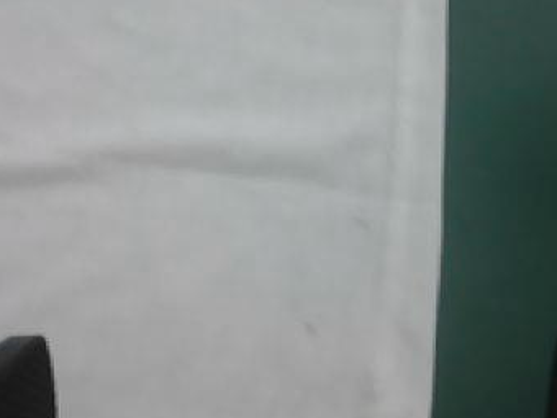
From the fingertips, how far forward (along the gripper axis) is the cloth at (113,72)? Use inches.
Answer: 8.0 in
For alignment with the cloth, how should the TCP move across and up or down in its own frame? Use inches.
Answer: left: 2.8 in and up: 0.0 in
